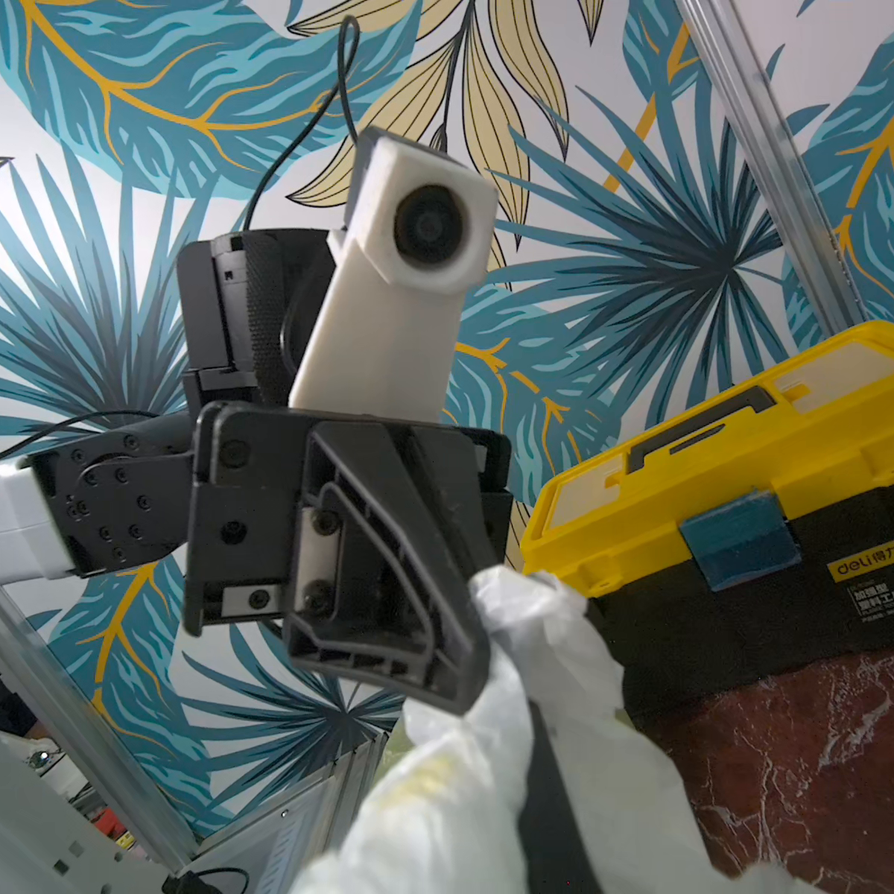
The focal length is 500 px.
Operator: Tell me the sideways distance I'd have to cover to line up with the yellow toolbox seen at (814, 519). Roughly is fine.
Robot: The off-center distance of the yellow toolbox from the gripper centerline is 8 inches right.
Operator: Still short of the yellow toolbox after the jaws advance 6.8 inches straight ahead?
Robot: Yes
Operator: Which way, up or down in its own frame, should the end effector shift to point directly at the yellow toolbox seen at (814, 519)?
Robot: In the gripper frame, pointing straight at the yellow toolbox seen at (814, 519) requires the gripper to move down.
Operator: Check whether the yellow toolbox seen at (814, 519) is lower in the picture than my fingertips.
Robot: No.
